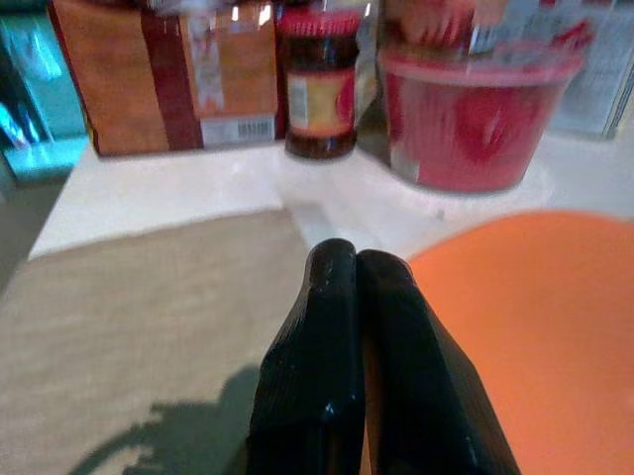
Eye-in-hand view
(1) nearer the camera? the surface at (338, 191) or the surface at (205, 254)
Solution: the surface at (205, 254)
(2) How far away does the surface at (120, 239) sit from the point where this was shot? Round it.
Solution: 25cm
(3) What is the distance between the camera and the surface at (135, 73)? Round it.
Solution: 31cm
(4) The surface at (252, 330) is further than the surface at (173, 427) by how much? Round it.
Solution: 4cm
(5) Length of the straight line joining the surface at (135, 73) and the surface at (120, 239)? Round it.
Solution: 14cm
